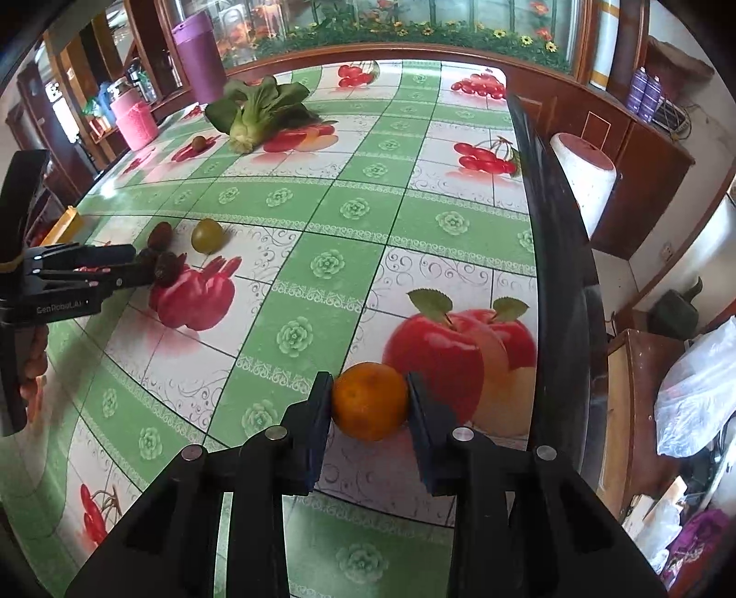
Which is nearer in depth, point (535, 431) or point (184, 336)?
Point (535, 431).
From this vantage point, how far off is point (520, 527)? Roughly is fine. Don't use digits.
Two inches.
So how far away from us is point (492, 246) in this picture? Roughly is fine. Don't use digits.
Six inches.
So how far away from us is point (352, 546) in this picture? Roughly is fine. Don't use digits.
Four inches.
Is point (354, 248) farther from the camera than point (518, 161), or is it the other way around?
Point (518, 161).
